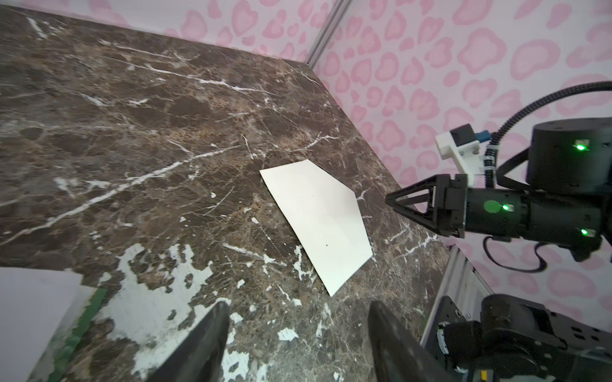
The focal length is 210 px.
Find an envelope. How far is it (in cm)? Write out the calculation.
Pixel: (318, 218)
Opposite edges: (294, 162), (357, 270)
Span in pixels = sqrt((357 - 294)^2 + (270 - 162)^2) = 125 px
Real span: about 21.9 cm
Distance from the camera = focal length * real span / span in pixels = 210 * 21.9 / 125 = 36.8 cm
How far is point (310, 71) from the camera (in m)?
0.715
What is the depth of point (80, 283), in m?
0.194
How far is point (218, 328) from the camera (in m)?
0.081
